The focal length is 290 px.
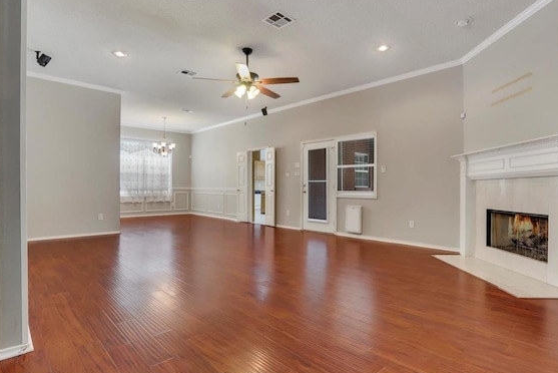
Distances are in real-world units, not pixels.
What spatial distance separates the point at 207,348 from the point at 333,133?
17.5 ft

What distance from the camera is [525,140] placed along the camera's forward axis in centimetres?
321

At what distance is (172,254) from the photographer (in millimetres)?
4484

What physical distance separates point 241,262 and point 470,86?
4301 mm

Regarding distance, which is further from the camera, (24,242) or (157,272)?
(157,272)

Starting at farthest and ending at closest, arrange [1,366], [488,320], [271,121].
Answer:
1. [271,121]
2. [488,320]
3. [1,366]

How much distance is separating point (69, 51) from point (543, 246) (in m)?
6.80

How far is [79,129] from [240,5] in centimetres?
453

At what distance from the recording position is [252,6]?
3.30 metres

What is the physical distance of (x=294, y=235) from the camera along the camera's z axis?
251 inches

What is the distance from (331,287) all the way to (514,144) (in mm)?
2620

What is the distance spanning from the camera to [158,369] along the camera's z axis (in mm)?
1608

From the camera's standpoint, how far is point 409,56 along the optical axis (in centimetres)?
452

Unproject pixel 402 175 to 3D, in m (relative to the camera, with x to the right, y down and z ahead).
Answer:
(2.25, -0.18, 5.28)

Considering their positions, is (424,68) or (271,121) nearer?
(424,68)

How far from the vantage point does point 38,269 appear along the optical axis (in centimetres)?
360

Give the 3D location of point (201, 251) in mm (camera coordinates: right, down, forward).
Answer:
(-1241, 1050, 4696)

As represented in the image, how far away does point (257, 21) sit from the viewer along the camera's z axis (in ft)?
11.8

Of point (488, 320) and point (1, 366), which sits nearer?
point (1, 366)

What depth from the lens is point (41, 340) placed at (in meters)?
1.92

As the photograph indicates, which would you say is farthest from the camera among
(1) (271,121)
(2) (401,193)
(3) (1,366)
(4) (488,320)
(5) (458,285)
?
(1) (271,121)

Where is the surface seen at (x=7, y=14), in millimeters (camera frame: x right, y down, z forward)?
(-1618, -1022, 1789)

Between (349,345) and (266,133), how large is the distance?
6664 millimetres
